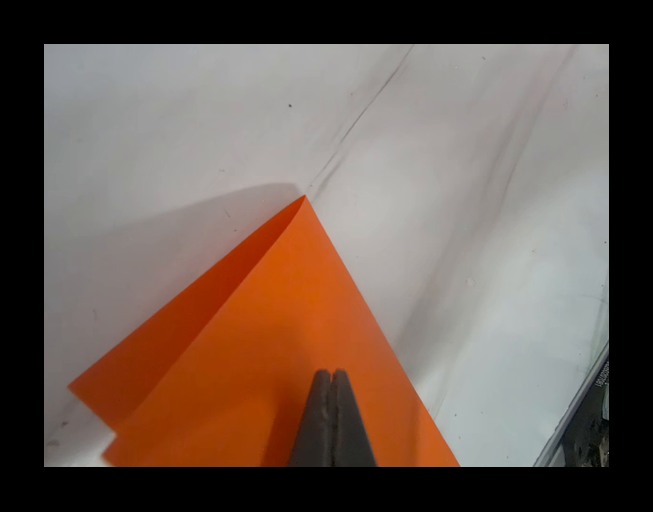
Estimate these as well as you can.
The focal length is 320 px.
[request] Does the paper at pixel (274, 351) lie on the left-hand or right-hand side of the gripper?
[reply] left
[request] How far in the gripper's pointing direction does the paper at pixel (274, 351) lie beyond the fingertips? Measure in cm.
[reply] 1.8 cm
